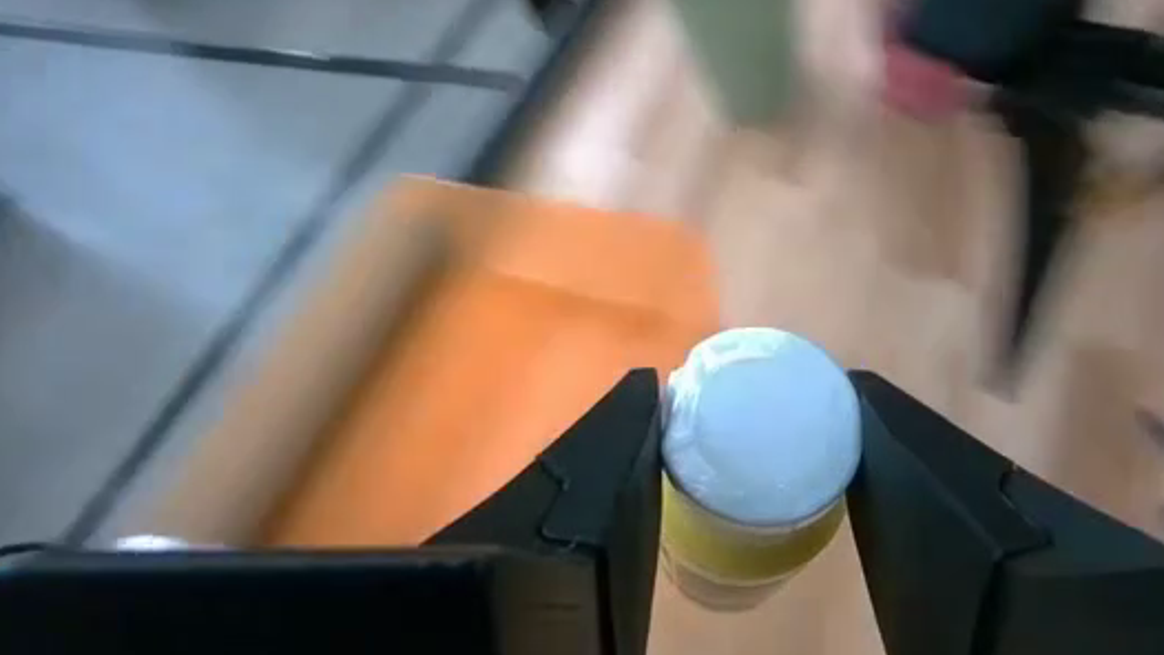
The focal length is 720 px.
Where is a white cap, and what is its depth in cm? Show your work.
Location: (707, 441)
Opposite edges: (762, 330), (762, 525)
Size in the image = 525 − 330 = 195 px
Physical size ≈ 2.6 cm
Depth = focal length × physical size / size in the image = 720 × 2.6 / 195 = 9.6 cm
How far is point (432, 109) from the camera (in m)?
1.975
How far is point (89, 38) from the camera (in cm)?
284.0
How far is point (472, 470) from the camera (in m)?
0.338
